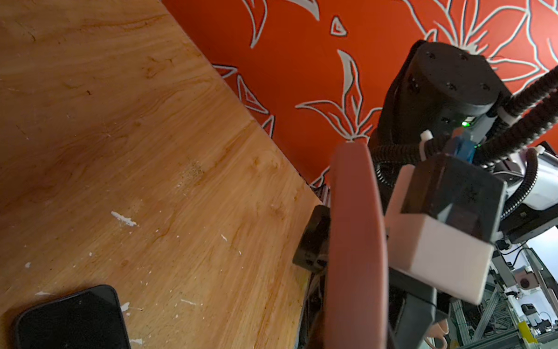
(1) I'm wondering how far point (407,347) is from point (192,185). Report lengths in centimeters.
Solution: about 39.4 cm
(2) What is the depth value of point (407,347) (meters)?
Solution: about 0.161 m
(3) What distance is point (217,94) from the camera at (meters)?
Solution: about 0.657 m
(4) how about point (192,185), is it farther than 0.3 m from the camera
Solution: yes
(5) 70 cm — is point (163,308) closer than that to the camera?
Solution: yes
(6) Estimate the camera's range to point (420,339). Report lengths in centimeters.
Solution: about 16.1 cm
